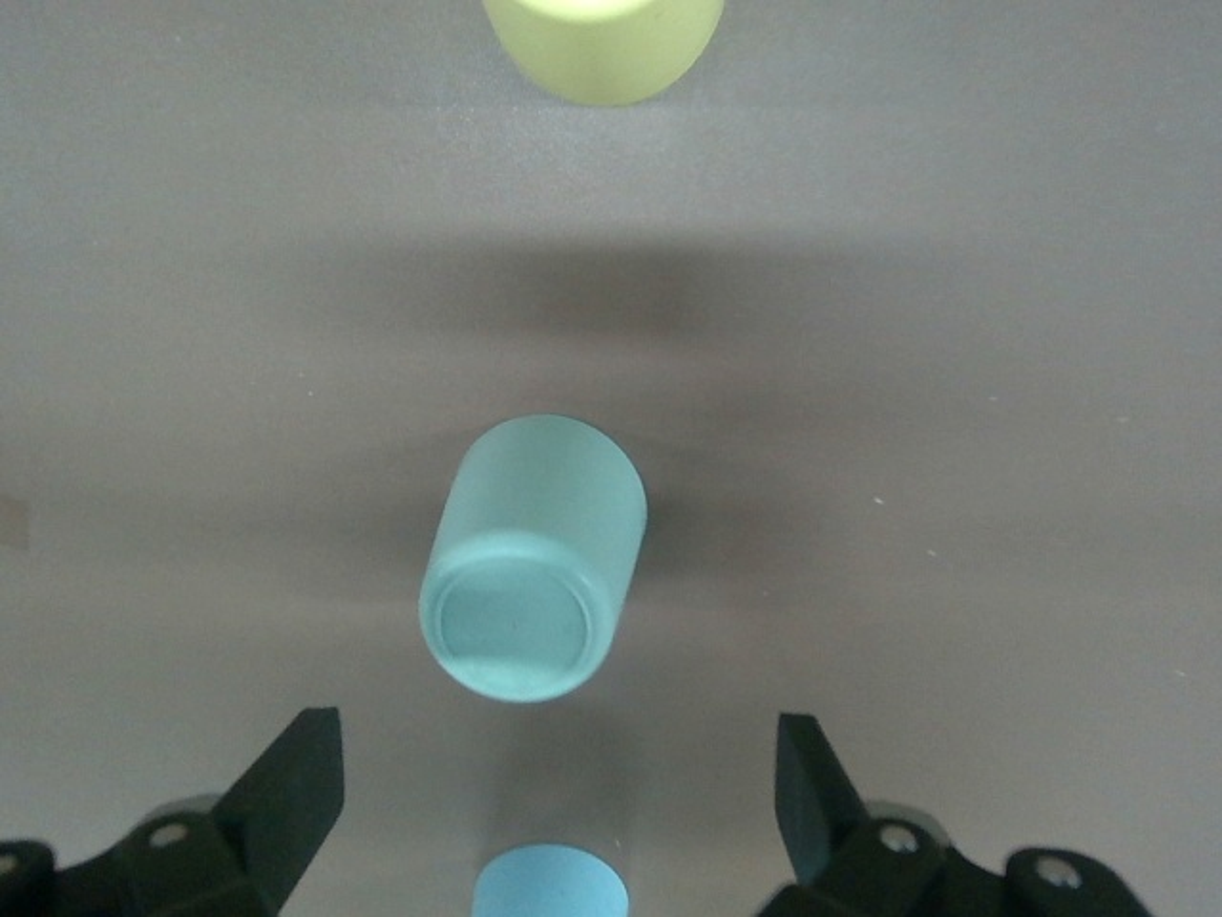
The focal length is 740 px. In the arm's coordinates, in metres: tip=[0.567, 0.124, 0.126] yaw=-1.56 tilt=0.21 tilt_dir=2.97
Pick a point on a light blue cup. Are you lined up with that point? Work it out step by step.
Light blue cup: at (548, 883)
Going straight down, the gripper lands at: (581, 621)
Gap right in the image: about -0.025 m
Gap up in the image: about -0.178 m
Image right, in the arm's axes = (cos(yaw), sin(yaw)) = (cos(-1.56), sin(-1.56)) = (0.011, -1.000)
Image up, in the arm's axes = (-sin(yaw), cos(yaw)) = (1.000, 0.011)
Move = gap right * image right + gap up * image up = -0.025 * (0.011, -1.000) + (-0.178) * (1.000, 0.011) = (-0.178, 0.023) m
Goal = tip + move = (0.567, 0.124) + (-0.178, 0.023) = (0.389, 0.147) m
Distance to move = sqrt((-0.178)^2 + 0.023^2) = 0.179 m
Lined up (within 0.02 m)? 0.179 >= 0.02, so no
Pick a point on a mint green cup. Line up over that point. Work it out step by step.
Mint green cup: at (529, 585)
Going straight down, the gripper lands at: (581, 621)
Gap right in the image: about -0.014 m
Gap up in the image: about 0.012 m
Image right, in the arm's axes = (cos(yaw), sin(yaw)) = (cos(-1.56), sin(-1.56)) = (0.011, -1.000)
Image up, in the arm's axes = (-sin(yaw), cos(yaw)) = (1.000, 0.011)
Move = gap right * image right + gap up * image up = -0.014 * (0.011, -1.000) + 0.012 * (1.000, 0.011) = (0.012, 0.014) m
Goal = tip + move = (0.567, 0.124) + (0.012, 0.014) = (0.579, 0.138) m
Distance to move = sqrt(0.012^2 + 0.014^2) = 0.018 m
Already lined up (within 0.02 m)? 0.018 < 0.02, so yes
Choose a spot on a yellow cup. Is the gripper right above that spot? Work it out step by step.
Yellow cup: at (602, 44)
Going straight down, the gripper lands at: (581, 621)
Gap right in the image: about 0.008 m
Gap up in the image: about 0.148 m
Image right, in the arm's axes = (cos(yaw), sin(yaw)) = (cos(-1.56), sin(-1.56)) = (0.011, -1.000)
Image up, in the arm's axes = (-sin(yaw), cos(yaw)) = (1.000, 0.011)
Move = gap right * image right + gap up * image up = 0.008 * (0.011, -1.000) + 0.148 * (1.000, 0.011) = (0.148, -0.006) m
Goal = tip + move = (0.567, 0.124) + (0.148, -0.006) = (0.715, 0.118) m
Distance to move = sqrt(0.148^2 + (-0.006)^2) = 0.148 m
Lined up (within 0.02 m)? 0.148 >= 0.02, so no
